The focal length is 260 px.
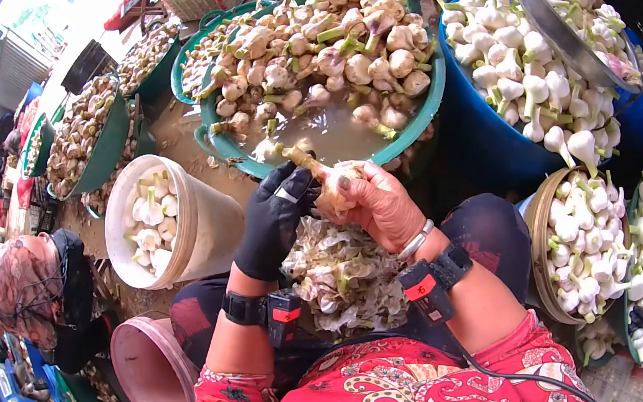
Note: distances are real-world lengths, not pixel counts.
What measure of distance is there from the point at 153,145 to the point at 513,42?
1310 mm

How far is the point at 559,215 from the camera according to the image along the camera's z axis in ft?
0.95

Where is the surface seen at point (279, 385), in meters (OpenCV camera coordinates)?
(-0.068, 0.277, 0.309)

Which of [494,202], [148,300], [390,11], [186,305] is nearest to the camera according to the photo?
[494,202]

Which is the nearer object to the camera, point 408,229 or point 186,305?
point 408,229

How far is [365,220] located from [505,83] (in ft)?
1.21

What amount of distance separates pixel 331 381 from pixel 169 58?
1.38m

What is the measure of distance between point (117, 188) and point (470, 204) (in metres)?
0.78

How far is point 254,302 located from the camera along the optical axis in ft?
0.90

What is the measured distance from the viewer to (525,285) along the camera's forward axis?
244 millimetres

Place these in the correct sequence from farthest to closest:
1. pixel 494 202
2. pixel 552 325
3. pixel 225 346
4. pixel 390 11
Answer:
pixel 552 325 → pixel 390 11 → pixel 494 202 → pixel 225 346

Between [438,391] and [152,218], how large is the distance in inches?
24.78

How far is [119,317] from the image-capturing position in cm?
87.9

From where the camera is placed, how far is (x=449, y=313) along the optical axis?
21.0 cm

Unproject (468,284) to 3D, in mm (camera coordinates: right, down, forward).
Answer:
(154, 88, 229)

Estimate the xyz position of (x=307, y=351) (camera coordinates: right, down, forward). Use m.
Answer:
(-0.028, 0.257, 0.384)

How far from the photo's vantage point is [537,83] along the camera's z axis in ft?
1.00

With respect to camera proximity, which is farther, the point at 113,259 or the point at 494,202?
the point at 113,259

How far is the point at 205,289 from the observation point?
37.9 cm

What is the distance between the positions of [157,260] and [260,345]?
0.40 meters

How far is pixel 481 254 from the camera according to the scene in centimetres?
26.2

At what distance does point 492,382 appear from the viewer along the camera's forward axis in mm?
154
